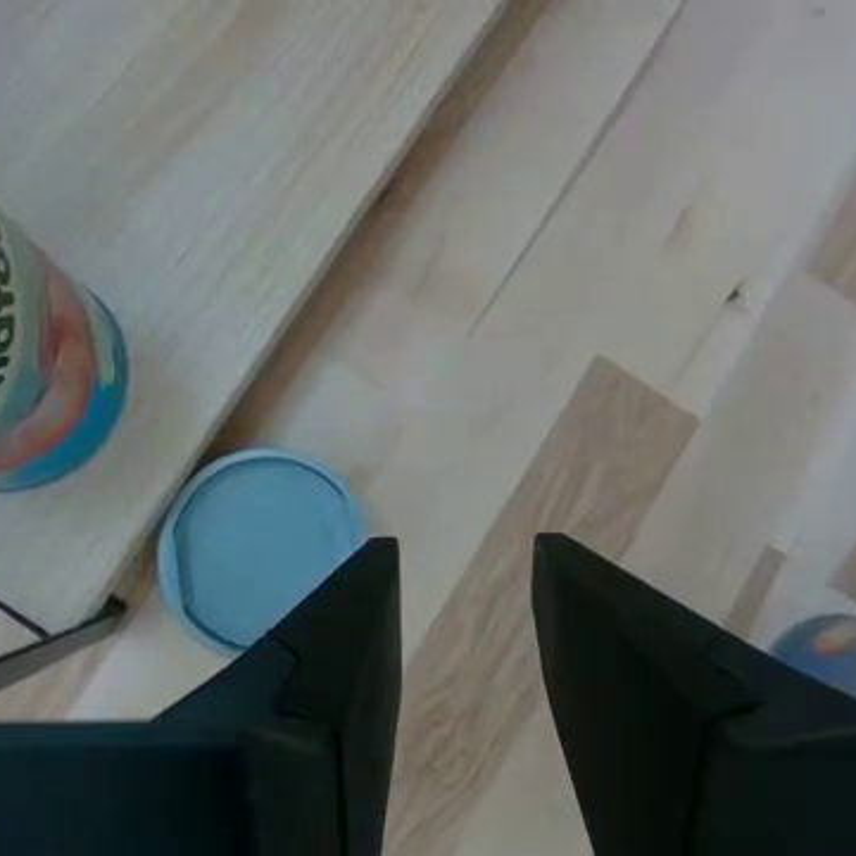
Q1. Fingertips to the small blue-topped can near <257, 548>: how far (m)? No need to be exact.
A1. 0.15

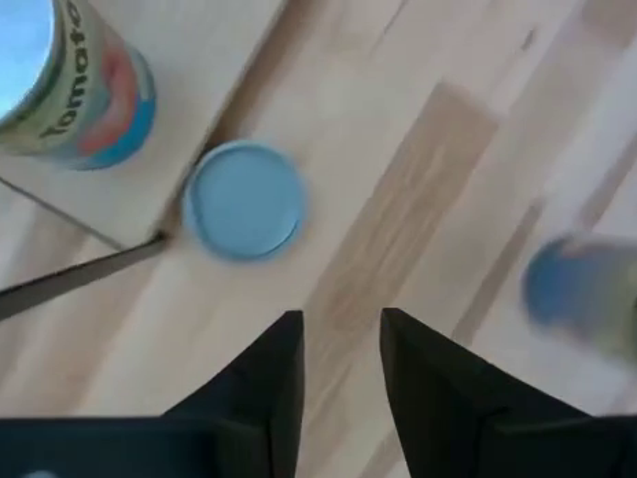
Q2. Fingertips to the blue-topped can: how far (m)? No need to be exact.
A2. 0.15

